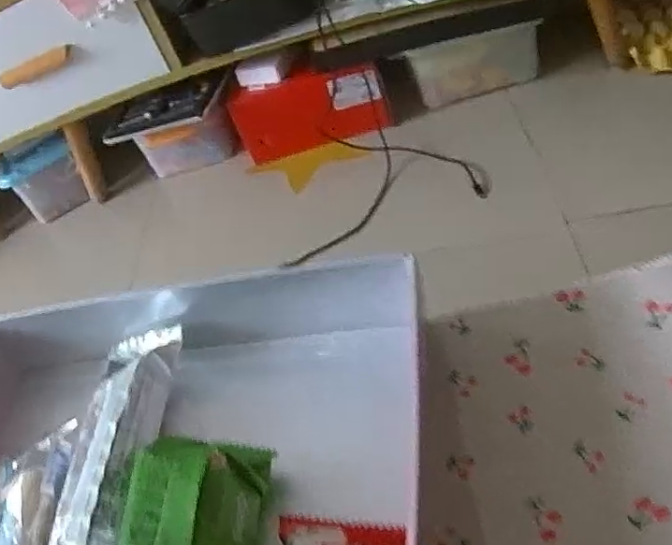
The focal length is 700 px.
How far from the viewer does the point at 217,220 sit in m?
0.996

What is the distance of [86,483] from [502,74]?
0.915 metres

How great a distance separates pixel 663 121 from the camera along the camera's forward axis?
898mm

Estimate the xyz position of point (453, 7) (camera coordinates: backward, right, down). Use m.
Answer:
(-0.907, 0.163, -0.370)

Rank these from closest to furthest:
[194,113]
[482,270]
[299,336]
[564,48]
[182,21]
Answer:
[299,336] → [482,270] → [182,21] → [194,113] → [564,48]

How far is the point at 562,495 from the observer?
24.9cm

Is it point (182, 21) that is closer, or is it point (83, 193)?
point (182, 21)

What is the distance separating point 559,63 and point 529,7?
0.538 ft

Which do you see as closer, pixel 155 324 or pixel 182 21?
pixel 155 324

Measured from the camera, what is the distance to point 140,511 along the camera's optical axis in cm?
24.0

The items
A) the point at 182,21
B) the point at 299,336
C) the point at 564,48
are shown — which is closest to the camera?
the point at 299,336

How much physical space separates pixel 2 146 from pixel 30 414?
798mm

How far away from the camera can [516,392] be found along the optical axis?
288 millimetres

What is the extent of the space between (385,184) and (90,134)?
19.58 inches

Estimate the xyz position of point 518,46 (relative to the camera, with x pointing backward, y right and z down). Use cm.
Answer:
(-98.5, 27.1, -34.5)

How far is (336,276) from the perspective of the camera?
0.314 m

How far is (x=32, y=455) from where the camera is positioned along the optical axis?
0.317 metres

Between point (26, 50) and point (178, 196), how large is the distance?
33.1 cm

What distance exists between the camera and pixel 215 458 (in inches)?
9.93

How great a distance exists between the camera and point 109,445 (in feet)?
0.928

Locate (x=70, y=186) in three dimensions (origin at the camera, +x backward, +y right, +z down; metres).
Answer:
(-1.129, -0.445, -0.159)

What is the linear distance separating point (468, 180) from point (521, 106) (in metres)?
0.186

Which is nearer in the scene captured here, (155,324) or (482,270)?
(155,324)
